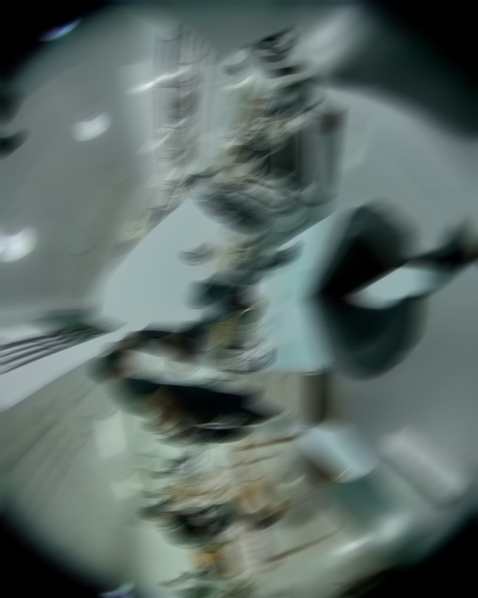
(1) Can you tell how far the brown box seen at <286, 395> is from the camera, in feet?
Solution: 0.9 ft
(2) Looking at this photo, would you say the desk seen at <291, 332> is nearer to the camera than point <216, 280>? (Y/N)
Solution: Y
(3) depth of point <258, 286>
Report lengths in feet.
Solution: 1.8 ft
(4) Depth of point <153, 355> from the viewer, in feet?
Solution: 6.9 ft
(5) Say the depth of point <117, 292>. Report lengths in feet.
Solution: 8.5 ft
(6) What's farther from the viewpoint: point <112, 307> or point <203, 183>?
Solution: Point <112, 307>
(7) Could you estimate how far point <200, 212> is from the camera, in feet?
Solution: 10.2 ft
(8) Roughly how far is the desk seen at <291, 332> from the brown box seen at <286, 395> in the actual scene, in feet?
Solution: 0.6 ft
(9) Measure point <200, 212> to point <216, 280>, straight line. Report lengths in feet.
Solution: 6.4 ft
